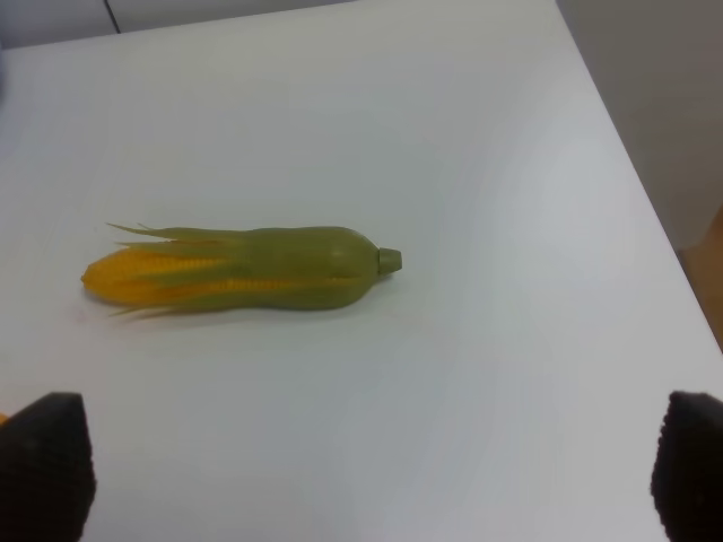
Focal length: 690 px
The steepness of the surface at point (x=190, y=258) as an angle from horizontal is 13°.
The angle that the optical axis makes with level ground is 54°.
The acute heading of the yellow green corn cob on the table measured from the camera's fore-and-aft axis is 83°.
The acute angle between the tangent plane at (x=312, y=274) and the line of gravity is 34°.
